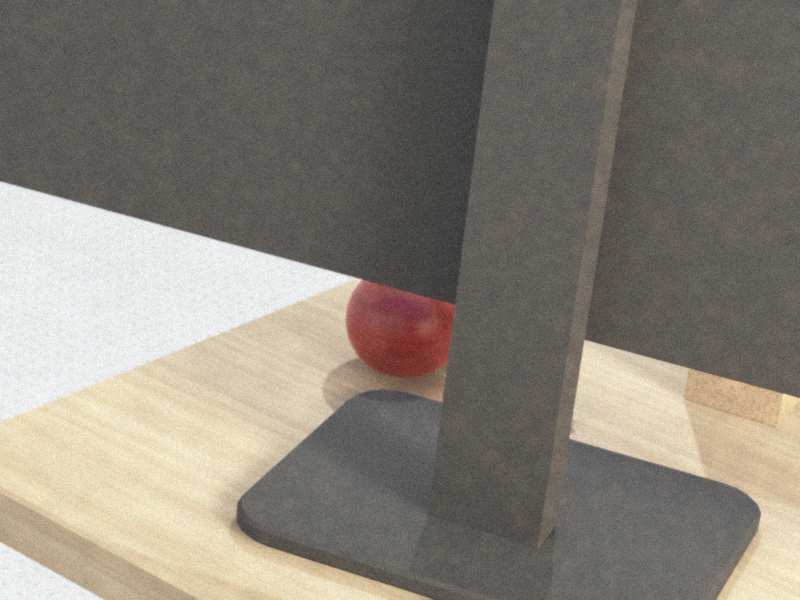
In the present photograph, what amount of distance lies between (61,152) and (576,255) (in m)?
0.275

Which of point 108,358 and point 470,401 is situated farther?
point 108,358

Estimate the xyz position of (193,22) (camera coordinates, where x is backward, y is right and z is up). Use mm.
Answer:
(-1038, -96, 129)

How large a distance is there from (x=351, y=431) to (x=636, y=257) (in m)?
0.199

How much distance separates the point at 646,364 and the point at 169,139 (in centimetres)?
32.9

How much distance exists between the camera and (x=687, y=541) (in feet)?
3.443

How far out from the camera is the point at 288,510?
103.6 centimetres

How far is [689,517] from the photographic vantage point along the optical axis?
42.17 inches

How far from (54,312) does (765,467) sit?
1627 millimetres

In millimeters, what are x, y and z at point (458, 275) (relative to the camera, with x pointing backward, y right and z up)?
(-1027, 27, 11)

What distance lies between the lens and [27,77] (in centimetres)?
108.4

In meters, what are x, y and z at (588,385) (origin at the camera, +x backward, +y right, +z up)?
(-1.217, 0.103, -0.047)

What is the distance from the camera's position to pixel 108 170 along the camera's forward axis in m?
1.084

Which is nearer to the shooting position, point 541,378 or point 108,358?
point 541,378

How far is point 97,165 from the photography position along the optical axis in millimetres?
1086

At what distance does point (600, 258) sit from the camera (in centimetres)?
99.6

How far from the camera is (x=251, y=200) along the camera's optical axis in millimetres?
1058

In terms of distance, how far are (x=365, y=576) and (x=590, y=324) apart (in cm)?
15.2

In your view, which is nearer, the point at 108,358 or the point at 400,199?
the point at 400,199

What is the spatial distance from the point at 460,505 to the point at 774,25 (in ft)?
0.880

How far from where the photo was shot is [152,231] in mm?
2920
